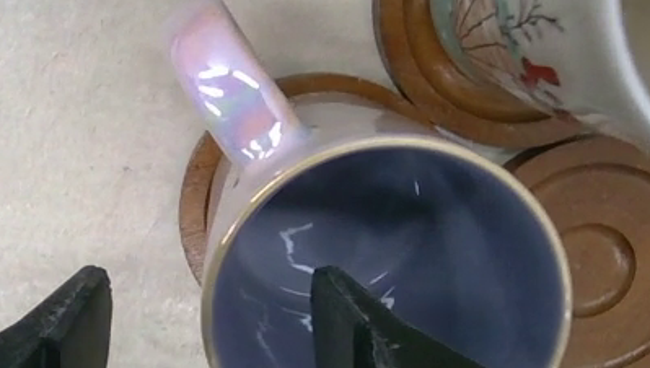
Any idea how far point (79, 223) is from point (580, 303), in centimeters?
approx 20.8 cm
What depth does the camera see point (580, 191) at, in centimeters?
Looks like 29.4 cm.
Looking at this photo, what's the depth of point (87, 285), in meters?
Estimated at 0.126 m.
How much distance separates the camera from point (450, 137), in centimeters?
Somewhere near 28.6 cm.
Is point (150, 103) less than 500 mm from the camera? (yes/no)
Yes.
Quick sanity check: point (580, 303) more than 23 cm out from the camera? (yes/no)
Yes.
